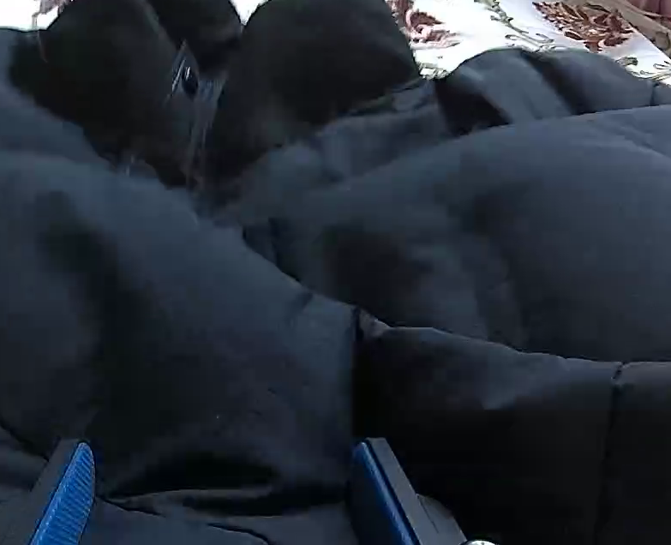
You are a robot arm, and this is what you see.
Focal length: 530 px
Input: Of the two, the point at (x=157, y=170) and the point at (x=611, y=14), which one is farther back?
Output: The point at (x=611, y=14)
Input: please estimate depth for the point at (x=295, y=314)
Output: 13.1 centimeters
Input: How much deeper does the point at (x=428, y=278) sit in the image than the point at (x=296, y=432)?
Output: 3.3 centimeters
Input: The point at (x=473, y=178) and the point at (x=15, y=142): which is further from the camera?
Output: The point at (x=15, y=142)
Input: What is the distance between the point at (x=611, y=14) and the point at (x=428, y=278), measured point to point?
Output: 71.5 centimeters
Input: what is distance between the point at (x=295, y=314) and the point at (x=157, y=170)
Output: 14.2 centimeters
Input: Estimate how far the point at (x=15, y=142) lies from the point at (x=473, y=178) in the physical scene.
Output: 19.1 centimeters
